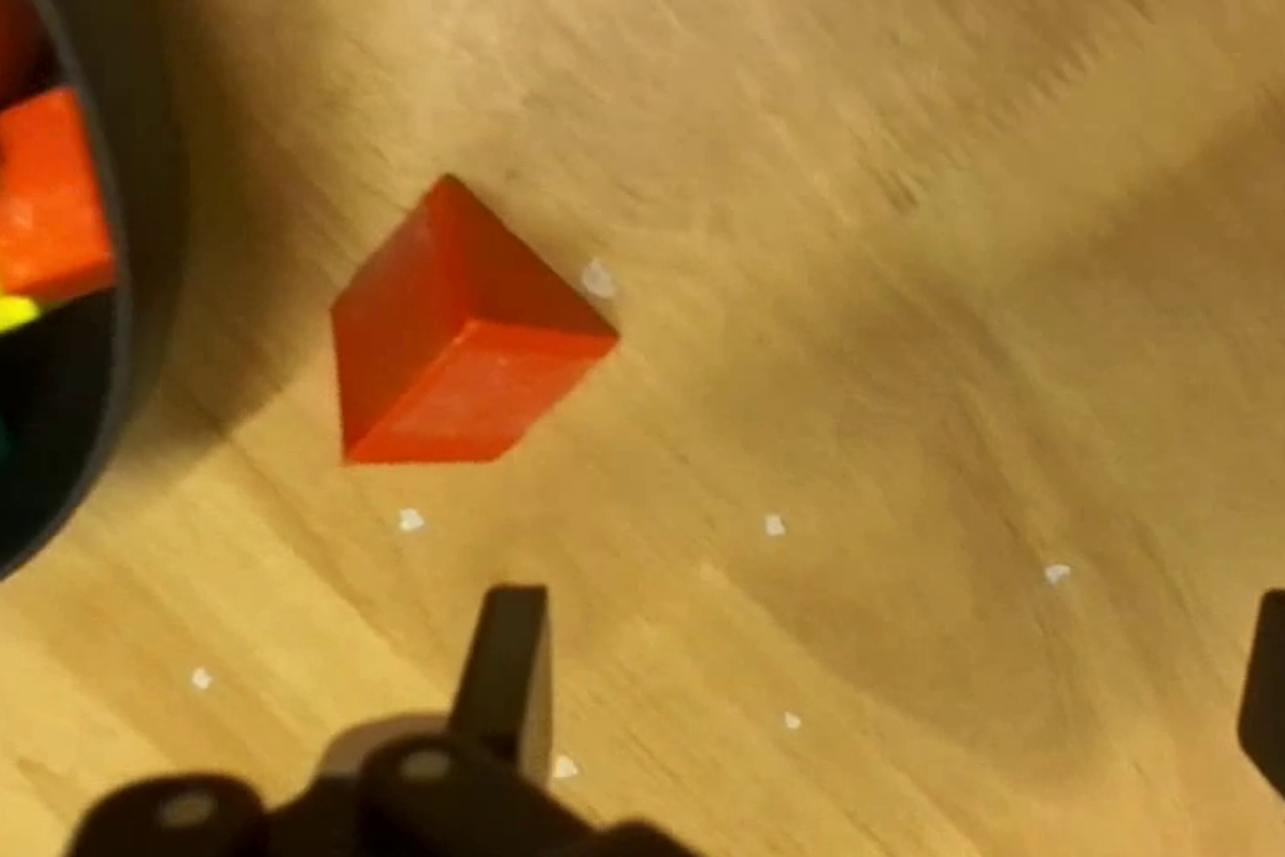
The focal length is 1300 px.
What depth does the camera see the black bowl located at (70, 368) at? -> ~26.4cm
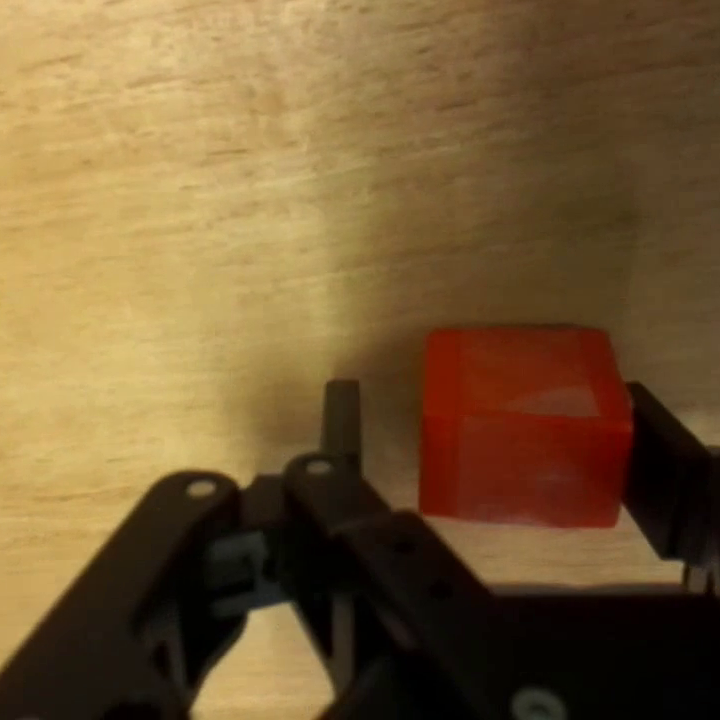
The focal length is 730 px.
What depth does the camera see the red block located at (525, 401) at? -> ~14.3cm
